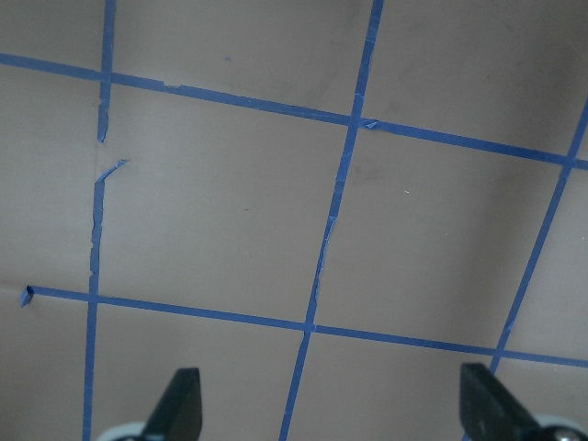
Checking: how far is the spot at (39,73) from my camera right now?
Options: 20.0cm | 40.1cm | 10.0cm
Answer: 40.1cm
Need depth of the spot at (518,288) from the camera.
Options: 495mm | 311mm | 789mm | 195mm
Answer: 495mm
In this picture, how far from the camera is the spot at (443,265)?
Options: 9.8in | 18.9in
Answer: 18.9in
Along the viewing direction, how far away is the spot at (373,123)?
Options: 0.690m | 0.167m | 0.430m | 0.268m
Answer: 0.430m
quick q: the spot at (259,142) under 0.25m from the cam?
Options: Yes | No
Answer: No
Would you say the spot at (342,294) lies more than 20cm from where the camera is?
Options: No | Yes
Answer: Yes
